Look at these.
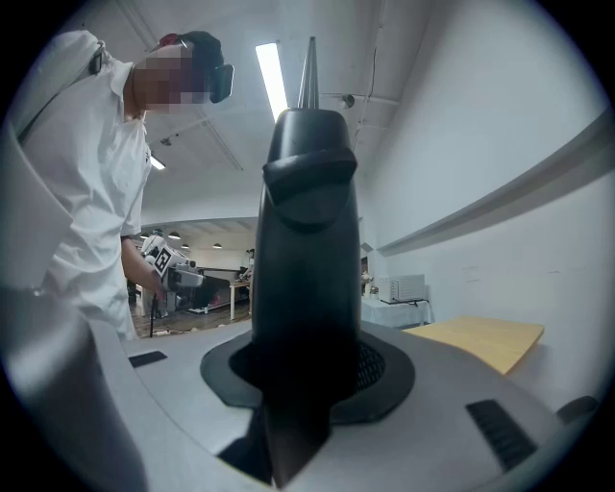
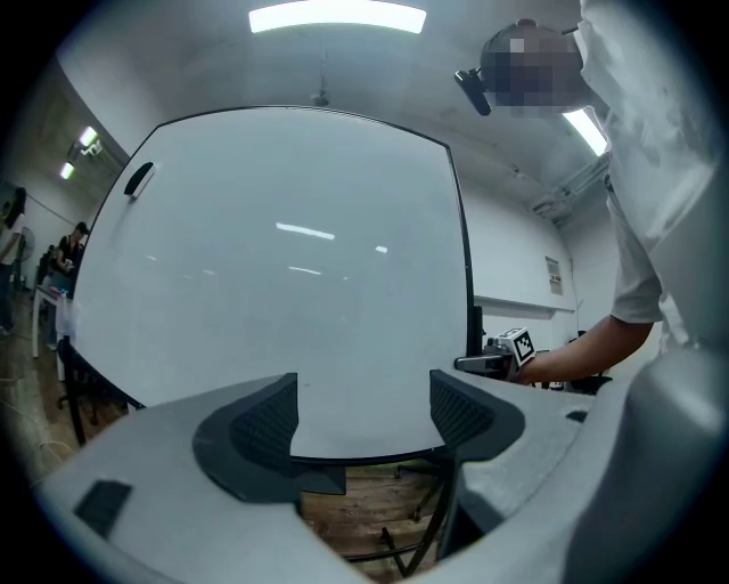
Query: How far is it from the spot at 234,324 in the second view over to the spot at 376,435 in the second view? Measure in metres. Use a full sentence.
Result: The vector from the spot at 234,324 in the second view to the spot at 376,435 in the second view has a length of 0.31 meters.
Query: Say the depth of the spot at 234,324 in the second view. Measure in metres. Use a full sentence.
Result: The range from the camera to the spot at 234,324 in the second view is 0.23 meters.
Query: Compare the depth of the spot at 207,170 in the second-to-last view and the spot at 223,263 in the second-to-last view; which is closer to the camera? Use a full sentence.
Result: For the spot at 207,170 in the second-to-last view versus the spot at 223,263 in the second-to-last view, closer to the camera is the spot at 207,170 in the second-to-last view.
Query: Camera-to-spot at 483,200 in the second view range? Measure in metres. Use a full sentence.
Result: The spot at 483,200 in the second view lies at roughly 2.00 meters from the camera.
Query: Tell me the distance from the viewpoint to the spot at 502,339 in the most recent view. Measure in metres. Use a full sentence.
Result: Measured from the camera, the spot at 502,339 in the most recent view is 0.31 meters away.
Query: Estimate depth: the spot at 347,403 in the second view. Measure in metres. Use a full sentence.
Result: The depth of the spot at 347,403 in the second view is 0.26 meters.
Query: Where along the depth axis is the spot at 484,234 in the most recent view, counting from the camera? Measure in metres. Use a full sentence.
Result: The distance between the camera and the spot at 484,234 in the most recent view comes out to 1.86 meters.
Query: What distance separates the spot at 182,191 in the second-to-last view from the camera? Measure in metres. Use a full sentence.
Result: The photo places the spot at 182,191 in the second-to-last view at a depth of 3.34 meters.
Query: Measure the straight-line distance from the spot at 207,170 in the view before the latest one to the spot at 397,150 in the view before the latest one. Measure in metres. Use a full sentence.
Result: distance from the spot at 207,170 in the view before the latest one to the spot at 397,150 in the view before the latest one is roughly 4.49 meters
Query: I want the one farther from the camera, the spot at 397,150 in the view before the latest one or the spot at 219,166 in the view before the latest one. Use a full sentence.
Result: In terms of distance to the camera, between the spot at 397,150 in the view before the latest one and the spot at 219,166 in the view before the latest one the larger belongs to the spot at 219,166 in the view before the latest one.
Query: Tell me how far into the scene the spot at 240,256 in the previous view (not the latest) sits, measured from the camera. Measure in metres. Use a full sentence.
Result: In camera coordinates, the spot at 240,256 in the previous view (not the latest) has a depth of 5.29 meters.
